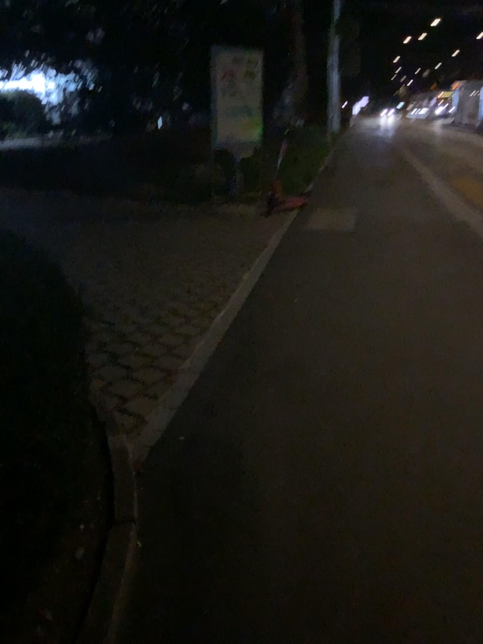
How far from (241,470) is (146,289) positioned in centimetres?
262

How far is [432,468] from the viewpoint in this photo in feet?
7.54

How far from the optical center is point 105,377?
3053 mm

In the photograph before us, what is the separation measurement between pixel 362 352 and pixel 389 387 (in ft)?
1.57

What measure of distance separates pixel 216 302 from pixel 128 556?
280cm

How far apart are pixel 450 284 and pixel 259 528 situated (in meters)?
3.43

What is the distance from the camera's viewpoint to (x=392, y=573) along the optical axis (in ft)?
5.80

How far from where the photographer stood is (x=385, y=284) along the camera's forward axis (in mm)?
4738

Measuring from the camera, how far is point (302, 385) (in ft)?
9.86

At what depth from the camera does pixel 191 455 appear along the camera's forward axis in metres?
2.40

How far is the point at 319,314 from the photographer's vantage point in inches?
160

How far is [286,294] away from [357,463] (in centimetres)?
235

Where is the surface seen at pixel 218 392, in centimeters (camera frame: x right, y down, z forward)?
(-12, 43, 295)

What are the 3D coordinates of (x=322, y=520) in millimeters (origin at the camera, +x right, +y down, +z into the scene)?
(304, 767, 1999)

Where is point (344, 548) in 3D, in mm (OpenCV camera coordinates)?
(363, 814, 1871)

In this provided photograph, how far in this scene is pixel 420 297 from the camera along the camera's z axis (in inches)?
174

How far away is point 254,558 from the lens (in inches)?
72.0

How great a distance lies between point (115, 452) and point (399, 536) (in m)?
1.18
